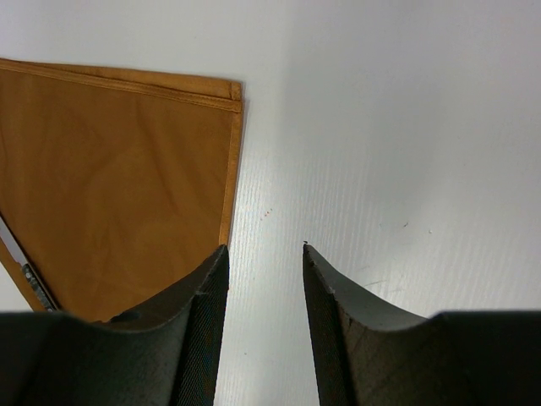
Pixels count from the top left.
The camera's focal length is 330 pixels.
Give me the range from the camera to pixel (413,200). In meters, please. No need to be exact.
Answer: 0.24 meters
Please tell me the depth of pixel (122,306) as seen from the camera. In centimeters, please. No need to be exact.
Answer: 33 centimeters
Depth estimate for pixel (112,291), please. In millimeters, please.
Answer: 334 millimeters
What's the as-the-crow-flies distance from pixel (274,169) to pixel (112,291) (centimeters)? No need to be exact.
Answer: 21 centimeters
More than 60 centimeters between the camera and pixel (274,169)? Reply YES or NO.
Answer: NO
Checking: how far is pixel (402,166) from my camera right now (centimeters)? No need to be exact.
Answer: 24 centimeters
